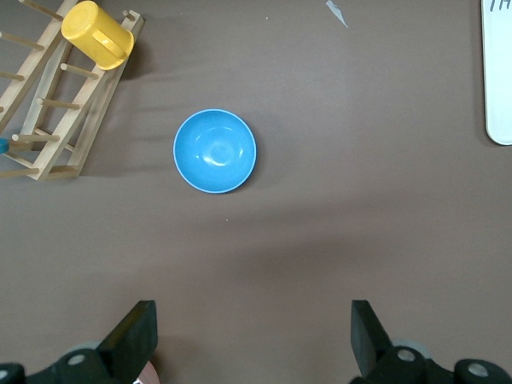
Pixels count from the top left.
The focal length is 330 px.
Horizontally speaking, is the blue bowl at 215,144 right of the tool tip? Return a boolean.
False
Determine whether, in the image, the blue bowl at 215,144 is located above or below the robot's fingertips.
In the image, the blue bowl at 215,144 is above the robot's fingertips.
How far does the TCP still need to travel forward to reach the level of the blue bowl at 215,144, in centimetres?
41 cm or so.
